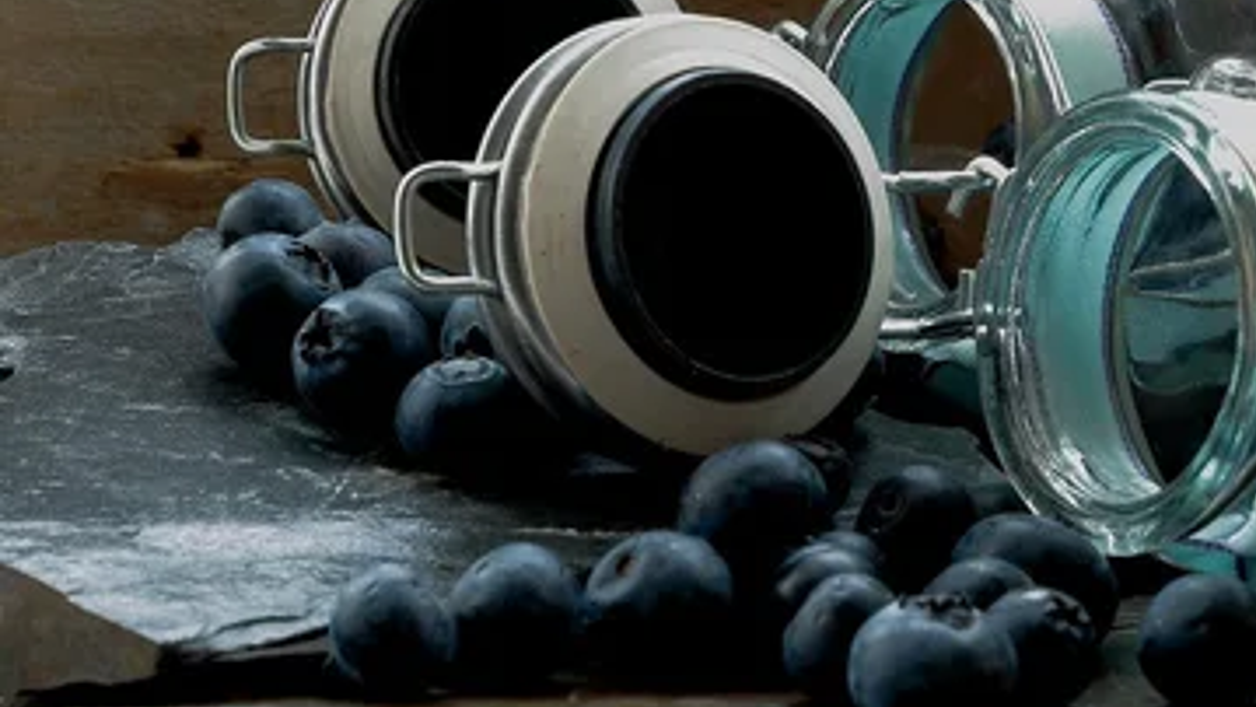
Question: Length of the blueberry at (477, 425)?
Answer: 1.7 cm

